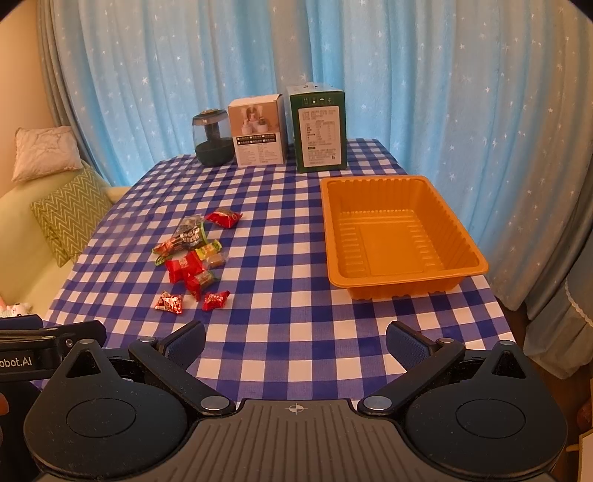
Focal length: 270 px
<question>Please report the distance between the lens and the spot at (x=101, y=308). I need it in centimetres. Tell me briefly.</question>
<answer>About 39 cm.</answer>
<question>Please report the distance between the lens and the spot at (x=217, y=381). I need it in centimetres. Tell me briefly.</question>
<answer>About 30 cm.</answer>
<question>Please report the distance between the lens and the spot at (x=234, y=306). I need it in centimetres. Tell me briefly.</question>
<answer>About 38 cm.</answer>
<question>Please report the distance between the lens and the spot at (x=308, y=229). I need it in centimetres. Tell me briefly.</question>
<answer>About 50 cm.</answer>
